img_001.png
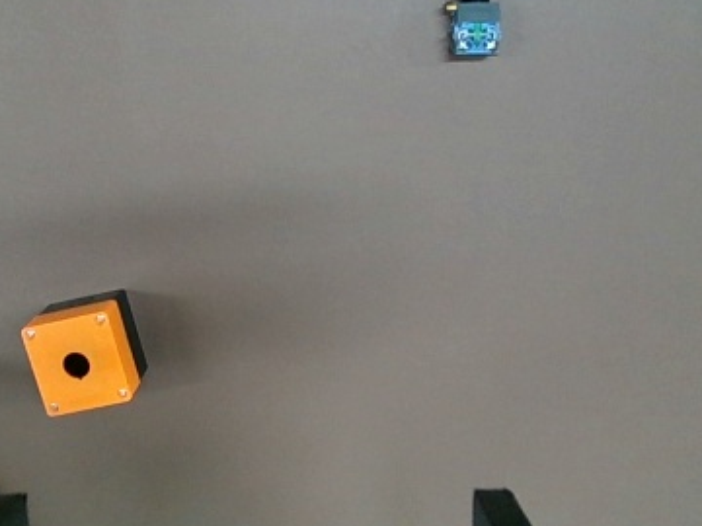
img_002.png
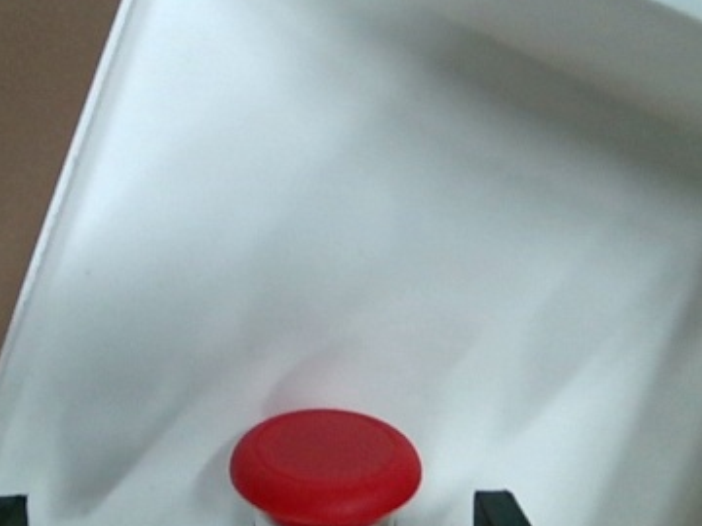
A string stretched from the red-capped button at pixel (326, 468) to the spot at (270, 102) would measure 0.074 metres.
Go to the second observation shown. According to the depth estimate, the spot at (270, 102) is 0.152 metres from the camera.
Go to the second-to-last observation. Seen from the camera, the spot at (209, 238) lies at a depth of 0.633 metres.
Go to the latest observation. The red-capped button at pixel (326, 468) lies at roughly 0.152 metres from the camera.
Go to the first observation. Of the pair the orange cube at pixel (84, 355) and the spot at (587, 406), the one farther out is the spot at (587, 406).
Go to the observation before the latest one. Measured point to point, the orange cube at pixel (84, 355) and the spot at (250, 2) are 0.310 metres apart.
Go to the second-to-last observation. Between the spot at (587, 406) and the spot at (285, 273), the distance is 0.293 metres.
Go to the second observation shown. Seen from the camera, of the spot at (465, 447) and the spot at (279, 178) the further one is the spot at (465, 447).
